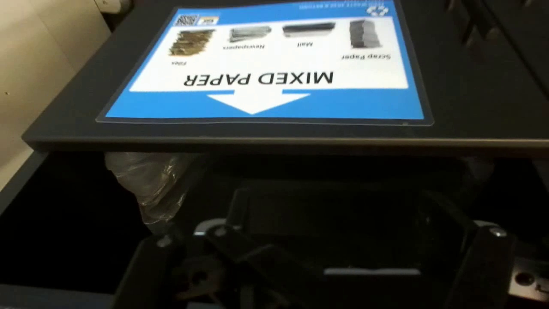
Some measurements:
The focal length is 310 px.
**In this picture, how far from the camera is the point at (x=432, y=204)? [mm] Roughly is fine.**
147 millimetres.

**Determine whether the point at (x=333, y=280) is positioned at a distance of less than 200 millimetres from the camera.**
Yep.

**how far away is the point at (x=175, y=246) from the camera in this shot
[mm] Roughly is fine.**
103 millimetres.

